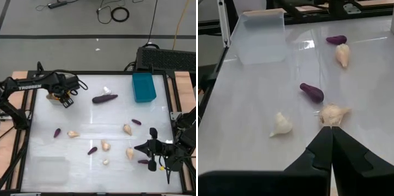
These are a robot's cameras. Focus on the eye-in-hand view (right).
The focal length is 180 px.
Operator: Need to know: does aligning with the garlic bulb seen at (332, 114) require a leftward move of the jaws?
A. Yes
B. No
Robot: B. No
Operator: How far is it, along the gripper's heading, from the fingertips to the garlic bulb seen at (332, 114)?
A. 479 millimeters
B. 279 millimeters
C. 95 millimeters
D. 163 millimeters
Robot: D. 163 millimeters
